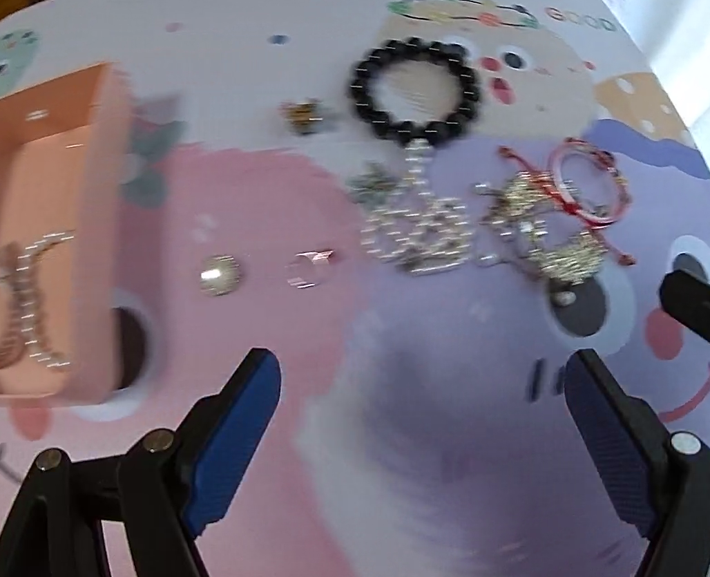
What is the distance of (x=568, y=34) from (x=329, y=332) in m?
0.323

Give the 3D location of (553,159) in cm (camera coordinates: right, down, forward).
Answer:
(12.6, -8.2, 24.1)

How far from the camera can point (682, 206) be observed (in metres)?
0.239

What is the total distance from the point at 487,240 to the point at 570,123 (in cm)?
12.3

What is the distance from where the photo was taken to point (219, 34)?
258 millimetres

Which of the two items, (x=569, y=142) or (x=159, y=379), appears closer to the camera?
(x=159, y=379)

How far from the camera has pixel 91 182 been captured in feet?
0.577

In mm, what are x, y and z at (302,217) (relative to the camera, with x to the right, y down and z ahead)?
(-28, -36, 218)

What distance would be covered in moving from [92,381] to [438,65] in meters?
0.280

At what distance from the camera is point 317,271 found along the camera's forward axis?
0.689 ft

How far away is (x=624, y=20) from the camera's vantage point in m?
0.302

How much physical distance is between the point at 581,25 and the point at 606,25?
40 mm

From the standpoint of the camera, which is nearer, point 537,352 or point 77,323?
point 77,323

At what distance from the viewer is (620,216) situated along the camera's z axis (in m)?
0.232

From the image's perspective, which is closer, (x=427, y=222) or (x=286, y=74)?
(x=427, y=222)

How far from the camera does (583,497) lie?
0.587 feet

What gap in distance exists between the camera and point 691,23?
0.224 meters
